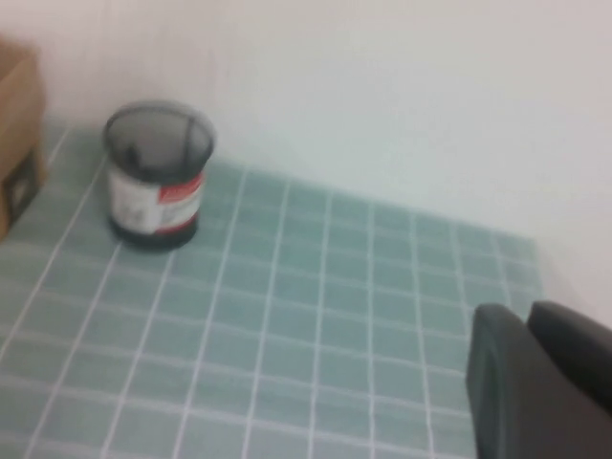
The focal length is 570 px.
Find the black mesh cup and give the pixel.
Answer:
(157, 177)

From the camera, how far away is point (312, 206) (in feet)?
2.205

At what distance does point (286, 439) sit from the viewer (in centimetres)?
42.6

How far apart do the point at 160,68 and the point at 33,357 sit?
314 millimetres

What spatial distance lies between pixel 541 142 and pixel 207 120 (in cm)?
35.4

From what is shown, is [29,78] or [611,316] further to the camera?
[611,316]

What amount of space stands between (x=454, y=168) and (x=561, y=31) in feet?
0.545

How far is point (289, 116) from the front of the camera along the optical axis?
2.020ft

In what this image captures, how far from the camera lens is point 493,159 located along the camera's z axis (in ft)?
2.023

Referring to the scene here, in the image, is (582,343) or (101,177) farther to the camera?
(101,177)

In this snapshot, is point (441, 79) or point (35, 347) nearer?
point (35, 347)

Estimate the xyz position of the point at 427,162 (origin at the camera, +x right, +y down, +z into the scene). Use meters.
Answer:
(0.142, -0.080, 0.628)

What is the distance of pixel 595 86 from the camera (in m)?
0.559

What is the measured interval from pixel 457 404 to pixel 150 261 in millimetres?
304

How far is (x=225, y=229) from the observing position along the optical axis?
1.985 feet

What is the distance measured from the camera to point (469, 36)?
1.783 feet

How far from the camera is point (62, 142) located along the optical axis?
664 mm

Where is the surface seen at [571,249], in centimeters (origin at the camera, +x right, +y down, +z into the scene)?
(31.5, 1.5, 66.9)
